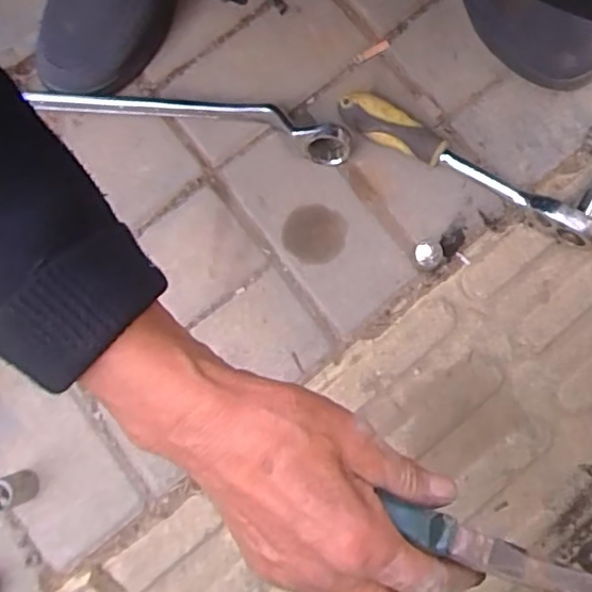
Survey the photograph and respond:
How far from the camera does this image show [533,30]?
0.473m

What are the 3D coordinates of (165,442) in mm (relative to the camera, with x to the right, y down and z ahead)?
(-53, 60, 281)

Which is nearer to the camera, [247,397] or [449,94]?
[247,397]

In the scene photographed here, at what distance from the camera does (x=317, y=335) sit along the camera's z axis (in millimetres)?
542

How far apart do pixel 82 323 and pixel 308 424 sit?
0.104m

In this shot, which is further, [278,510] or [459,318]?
[459,318]

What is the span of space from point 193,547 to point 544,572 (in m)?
0.356

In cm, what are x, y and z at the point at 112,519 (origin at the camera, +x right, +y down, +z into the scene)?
(-14.6, 17.9, 56.6)

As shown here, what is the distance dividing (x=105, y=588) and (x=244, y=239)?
0.980 feet

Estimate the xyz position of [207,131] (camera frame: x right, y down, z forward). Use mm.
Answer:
(-81, -154, 562)

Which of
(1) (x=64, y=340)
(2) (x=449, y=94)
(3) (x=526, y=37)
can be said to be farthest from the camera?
(2) (x=449, y=94)

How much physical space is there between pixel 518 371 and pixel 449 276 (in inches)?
3.93

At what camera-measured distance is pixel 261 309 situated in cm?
55.0

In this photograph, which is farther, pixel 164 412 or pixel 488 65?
pixel 488 65

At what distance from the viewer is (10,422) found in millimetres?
587

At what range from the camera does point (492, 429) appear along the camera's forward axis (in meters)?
0.510

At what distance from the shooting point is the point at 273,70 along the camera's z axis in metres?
0.555

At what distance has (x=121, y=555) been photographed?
56.0cm

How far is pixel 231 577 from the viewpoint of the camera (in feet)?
1.781

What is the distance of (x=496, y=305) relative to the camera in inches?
20.21

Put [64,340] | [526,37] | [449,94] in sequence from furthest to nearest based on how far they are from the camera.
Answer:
1. [449,94]
2. [526,37]
3. [64,340]

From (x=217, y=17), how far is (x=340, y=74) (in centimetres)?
13.2

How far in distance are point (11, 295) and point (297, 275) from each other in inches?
12.20
